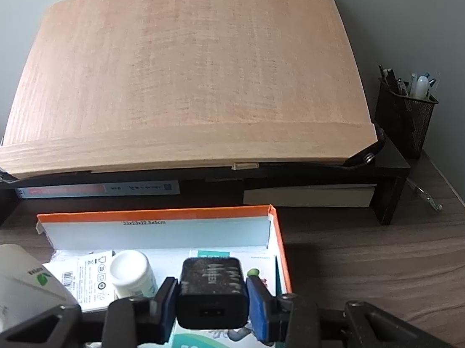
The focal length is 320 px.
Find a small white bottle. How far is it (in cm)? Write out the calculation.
Pixel: (130, 275)
Opposite edges: (111, 281), (152, 269)
Size in the image = sqrt((152 - 111)**2 + (281 - 269)**2) = 43 px
Physical size ~ 3.0 cm
Depth = focal length * physical size / size in the image = 320 * 3.0 / 43 = 22.3 cm
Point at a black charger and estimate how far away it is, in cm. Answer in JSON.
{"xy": [212, 295], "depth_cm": 12.4}
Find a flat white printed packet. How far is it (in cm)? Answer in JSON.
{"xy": [86, 279], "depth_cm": 24.4}
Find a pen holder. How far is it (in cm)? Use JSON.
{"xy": [404, 116], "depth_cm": 35.9}
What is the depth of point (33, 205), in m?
0.371
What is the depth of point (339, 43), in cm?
28.6
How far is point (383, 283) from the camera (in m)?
0.252
